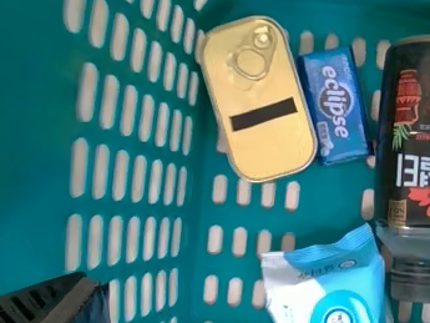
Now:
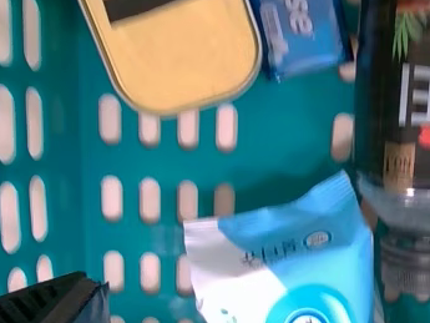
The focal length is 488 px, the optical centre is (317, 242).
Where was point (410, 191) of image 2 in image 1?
[405, 228]
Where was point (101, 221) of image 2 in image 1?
[206, 255]
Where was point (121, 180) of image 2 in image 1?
[222, 228]
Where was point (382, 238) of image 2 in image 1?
[392, 268]
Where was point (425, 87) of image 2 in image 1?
[411, 166]
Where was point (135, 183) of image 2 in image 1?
[231, 231]
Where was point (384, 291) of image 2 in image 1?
[397, 311]
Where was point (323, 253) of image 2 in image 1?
[350, 271]
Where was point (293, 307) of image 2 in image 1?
[330, 305]
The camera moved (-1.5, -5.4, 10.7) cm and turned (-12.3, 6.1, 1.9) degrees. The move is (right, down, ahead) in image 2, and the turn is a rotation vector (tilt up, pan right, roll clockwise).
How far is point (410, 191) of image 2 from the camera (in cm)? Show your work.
Same point in image 1: (405, 228)
Lens distortion: small
Without the rotation = (405, 228) rotated by (12.3, -6.1, -1.9) degrees = (352, 120)
Disparity in y = 120 − 191 = -71 px
Pixels from centre = 120 − 242 = -122 px
Depth = (focal length × move down − pixels from centre × move ahead) / disparity = (488 × (-5.4) − (-122) × 10.7) / (-71) = (-2635.2 − (-1305.4)) / (-71) = -1329.8 / (-71) = 18.7 cm
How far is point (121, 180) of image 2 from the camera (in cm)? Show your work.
Same point in image 1: (222, 228)
Lens distortion: small
Without the rotation = (222, 228) rotated by (12.3, -6.1, -1.9) degrees = (161, 123)
Disparity in y = 123 − 180 = -57 px
Pixels from centre = 123 − 242 = -119 px
Depth = (focal length × move down − pixels from centre × move ahead) / disparity = (488 × (-5.4) − (-119) × 10.7) / (-57) = (-2635.2 − (-1273.3)) / (-57) = -1361.9 / (-57) = 23.9 cm
